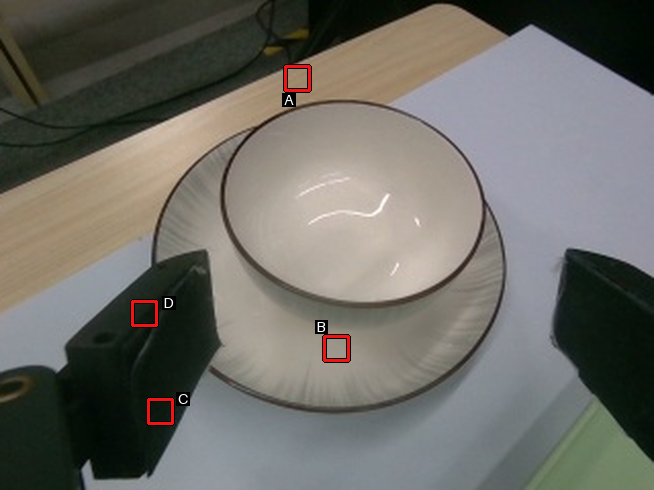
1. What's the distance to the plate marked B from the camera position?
22.3 cm
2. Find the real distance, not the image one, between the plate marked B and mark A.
26.1 cm
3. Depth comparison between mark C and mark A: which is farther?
Mark A
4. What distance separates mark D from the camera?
7.0 cm
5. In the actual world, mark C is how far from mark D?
1.7 cm
